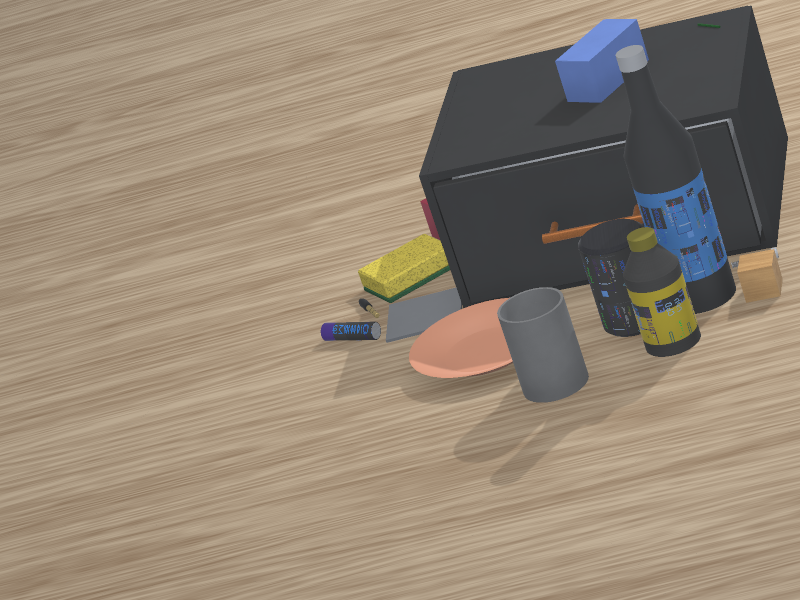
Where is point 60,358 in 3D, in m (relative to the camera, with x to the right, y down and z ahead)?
(-0.412, 0.071, 3.720)

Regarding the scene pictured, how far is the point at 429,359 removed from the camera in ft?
11.130

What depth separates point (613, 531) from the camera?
297.7 centimetres

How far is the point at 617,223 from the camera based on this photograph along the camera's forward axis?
10.885ft

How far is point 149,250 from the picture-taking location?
3.927 m

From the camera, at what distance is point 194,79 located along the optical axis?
4.422m

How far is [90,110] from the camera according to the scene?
4.441 metres

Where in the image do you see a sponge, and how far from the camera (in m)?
(405,269), 3.574 m

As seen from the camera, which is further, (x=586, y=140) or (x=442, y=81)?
(x=442, y=81)

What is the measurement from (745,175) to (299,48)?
45.62 inches

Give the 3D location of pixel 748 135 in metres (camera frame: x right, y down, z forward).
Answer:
(0.382, -0.180, 3.362)

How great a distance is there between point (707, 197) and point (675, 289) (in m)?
0.122

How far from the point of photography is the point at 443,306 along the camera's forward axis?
3.516m

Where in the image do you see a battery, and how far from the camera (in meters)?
(350, 331), 3.505 meters

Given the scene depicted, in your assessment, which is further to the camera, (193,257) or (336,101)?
(336,101)

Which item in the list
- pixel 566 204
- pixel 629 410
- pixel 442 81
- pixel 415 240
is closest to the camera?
pixel 629 410

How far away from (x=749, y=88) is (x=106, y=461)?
0.833 metres

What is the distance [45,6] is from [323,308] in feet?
4.821

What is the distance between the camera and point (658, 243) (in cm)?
329.4
